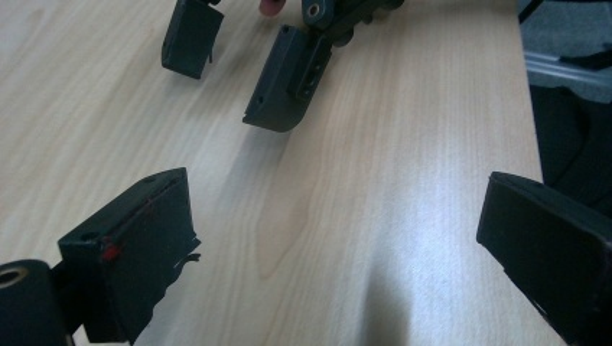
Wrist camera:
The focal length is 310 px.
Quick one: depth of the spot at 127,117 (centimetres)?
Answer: Approximately 18.5 cm
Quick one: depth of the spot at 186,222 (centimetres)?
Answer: Approximately 8.7 cm
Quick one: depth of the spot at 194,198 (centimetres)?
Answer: Approximately 15.8 cm
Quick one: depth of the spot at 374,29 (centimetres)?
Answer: Approximately 22.2 cm
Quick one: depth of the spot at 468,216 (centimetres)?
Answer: Approximately 15.3 cm
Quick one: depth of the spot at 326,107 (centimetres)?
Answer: Approximately 18.7 cm
